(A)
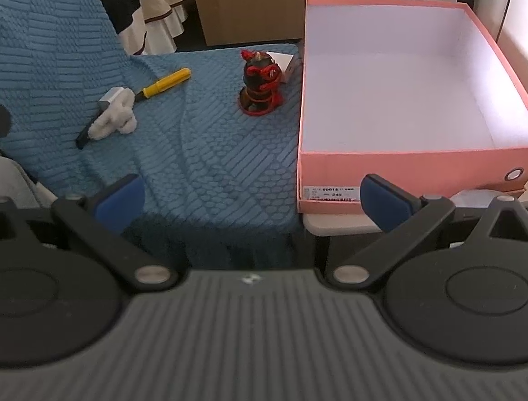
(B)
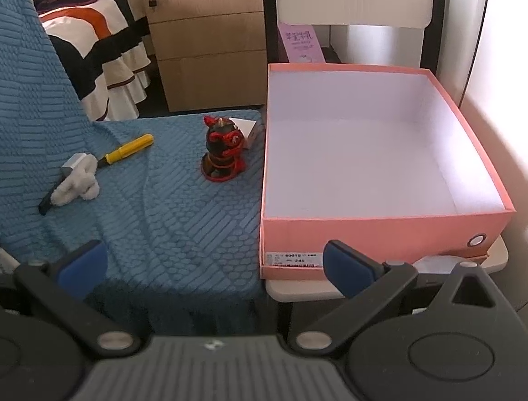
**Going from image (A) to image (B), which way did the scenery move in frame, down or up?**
down

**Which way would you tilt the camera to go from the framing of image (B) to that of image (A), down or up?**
down

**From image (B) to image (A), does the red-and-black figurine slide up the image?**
yes

